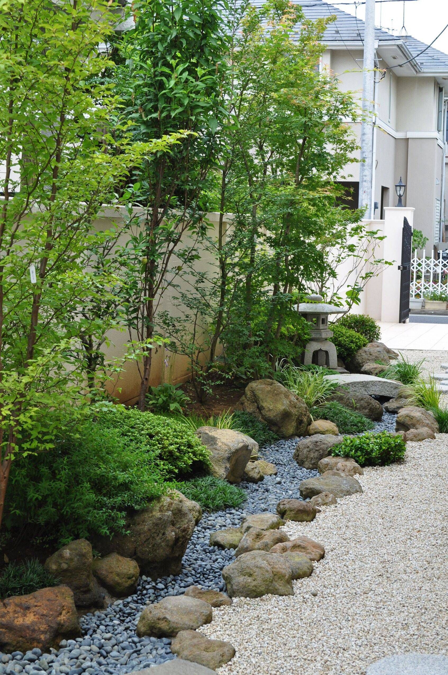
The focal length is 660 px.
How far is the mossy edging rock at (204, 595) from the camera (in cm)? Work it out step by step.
Edges: (187, 588), (230, 605)
Real size ≈ 21.7 cm
Size in the image = √((230 - 187)² + (605 - 588)²) = 46 px
Depth = focal length · real size / size in the image = 660 · 21.7 / 46 = 311.3 cm
